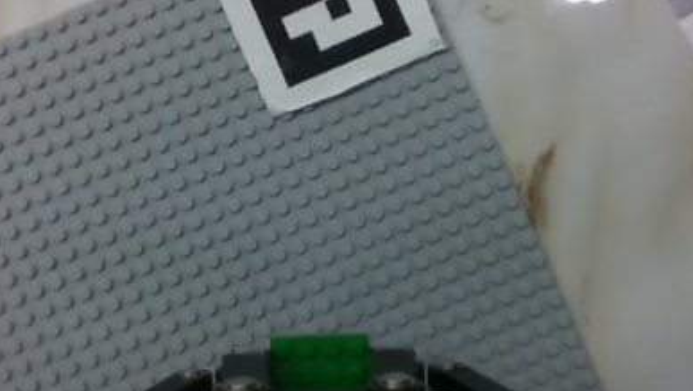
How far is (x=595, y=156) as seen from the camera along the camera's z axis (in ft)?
1.00

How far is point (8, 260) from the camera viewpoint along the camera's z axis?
302 millimetres

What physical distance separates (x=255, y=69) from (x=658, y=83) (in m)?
0.15

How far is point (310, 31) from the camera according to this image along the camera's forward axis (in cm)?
29.8

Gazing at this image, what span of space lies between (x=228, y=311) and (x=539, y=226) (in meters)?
0.12

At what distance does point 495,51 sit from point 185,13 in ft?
0.38

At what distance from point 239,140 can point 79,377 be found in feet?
0.35

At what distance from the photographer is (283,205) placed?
0.30 meters

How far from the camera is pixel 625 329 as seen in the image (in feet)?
1.02

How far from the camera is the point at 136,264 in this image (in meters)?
0.30

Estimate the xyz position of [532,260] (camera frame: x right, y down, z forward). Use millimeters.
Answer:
(69, 24, 305)

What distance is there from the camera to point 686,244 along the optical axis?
30.9 cm

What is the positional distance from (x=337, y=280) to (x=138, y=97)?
0.10 m

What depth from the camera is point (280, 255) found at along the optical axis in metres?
0.30

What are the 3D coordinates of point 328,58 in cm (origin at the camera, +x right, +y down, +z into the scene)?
(-0.7, -5.1, 29.8)

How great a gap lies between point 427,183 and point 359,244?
34mm

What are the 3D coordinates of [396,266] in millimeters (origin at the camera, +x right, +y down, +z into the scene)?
(19, 26, 306)

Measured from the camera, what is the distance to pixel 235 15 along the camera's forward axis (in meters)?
0.30
